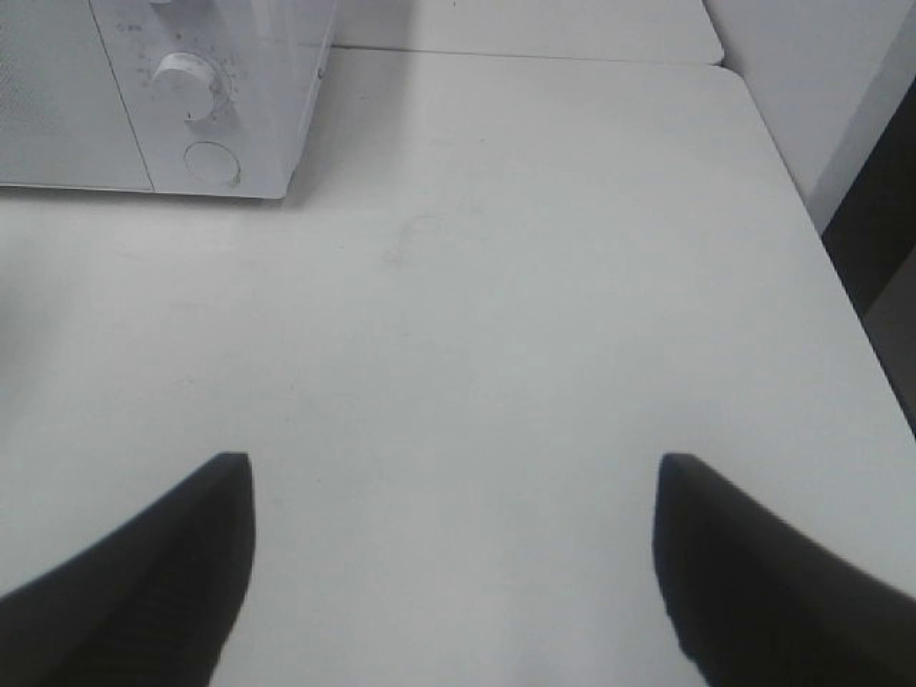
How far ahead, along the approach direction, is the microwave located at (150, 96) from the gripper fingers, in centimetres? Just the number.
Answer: 37.5
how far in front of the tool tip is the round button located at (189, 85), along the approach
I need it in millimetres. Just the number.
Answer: 350
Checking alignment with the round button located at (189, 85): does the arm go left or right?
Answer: left
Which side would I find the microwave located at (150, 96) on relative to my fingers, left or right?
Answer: left
